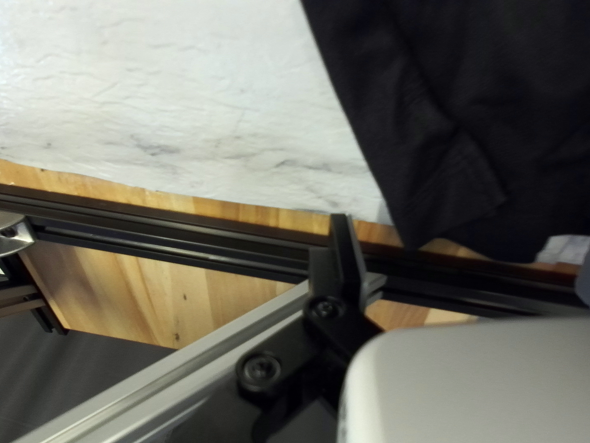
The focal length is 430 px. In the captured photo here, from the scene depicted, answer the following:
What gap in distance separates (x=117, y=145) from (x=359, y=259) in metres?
0.131

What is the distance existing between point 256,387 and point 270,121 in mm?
111

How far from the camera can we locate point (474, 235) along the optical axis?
0.632 feet

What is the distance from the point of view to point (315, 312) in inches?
4.12

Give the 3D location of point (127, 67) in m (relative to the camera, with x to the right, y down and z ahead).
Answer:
(-0.065, -0.060, 0.167)

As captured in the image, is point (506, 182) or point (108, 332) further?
point (108, 332)

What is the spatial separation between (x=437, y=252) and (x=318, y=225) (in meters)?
0.061

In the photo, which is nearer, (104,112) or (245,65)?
(245,65)

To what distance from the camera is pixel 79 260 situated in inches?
11.03

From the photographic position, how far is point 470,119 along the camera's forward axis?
0.158 metres

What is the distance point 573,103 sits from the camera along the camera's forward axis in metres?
0.146

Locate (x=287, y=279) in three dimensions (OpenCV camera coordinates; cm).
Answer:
(-0.4, 3.0, 22.3)

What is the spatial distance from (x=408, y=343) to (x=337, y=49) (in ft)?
0.343

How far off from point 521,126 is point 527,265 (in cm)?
8.4

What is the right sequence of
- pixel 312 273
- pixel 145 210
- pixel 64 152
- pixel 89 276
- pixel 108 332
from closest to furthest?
pixel 312 273 < pixel 64 152 < pixel 145 210 < pixel 89 276 < pixel 108 332

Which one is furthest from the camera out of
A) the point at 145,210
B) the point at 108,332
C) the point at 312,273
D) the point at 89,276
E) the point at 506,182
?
the point at 108,332

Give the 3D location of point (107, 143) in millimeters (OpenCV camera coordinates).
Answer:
(-86, -36, 196)

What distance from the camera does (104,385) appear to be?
26.13 inches

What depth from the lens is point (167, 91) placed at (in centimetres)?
17.2

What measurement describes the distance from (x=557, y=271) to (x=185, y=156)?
0.185 meters

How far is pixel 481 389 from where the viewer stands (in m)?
0.068

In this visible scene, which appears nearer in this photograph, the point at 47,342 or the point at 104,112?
the point at 104,112

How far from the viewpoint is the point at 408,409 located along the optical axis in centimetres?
6.7
